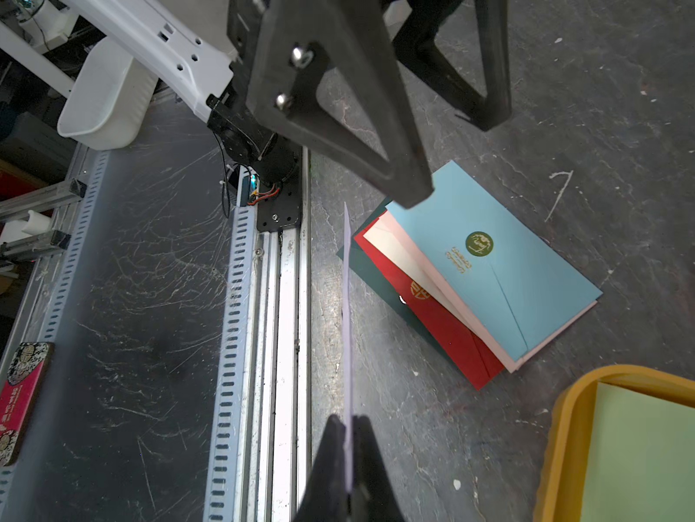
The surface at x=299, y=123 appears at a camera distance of 11 centimeters.
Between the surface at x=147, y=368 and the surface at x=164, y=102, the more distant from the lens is the surface at x=164, y=102.
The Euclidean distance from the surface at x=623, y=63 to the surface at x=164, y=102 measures 80 centimeters.
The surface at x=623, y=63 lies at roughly 36 centimeters from the camera.
